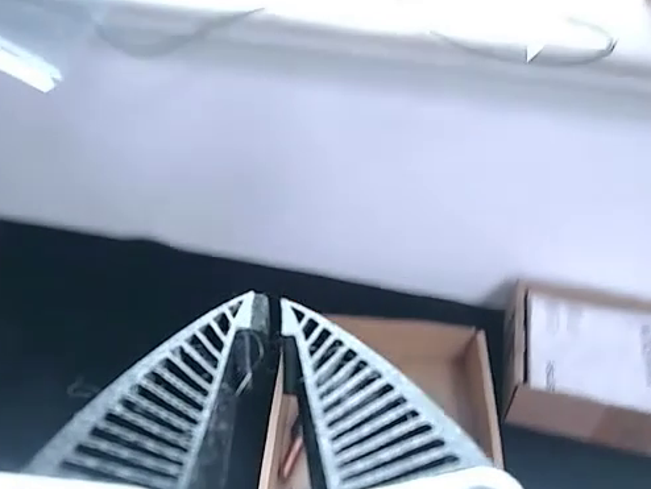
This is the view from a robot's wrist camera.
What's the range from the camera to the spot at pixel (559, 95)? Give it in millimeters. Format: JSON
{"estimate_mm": 411}

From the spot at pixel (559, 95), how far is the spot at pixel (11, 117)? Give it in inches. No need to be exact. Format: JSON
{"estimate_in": 19}

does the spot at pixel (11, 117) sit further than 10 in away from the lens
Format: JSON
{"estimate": true}

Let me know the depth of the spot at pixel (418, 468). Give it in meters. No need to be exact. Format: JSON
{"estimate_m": 0.09}

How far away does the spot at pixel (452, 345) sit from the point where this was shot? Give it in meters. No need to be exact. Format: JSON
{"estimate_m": 0.49}

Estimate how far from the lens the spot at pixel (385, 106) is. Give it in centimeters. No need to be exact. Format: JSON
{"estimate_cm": 45}

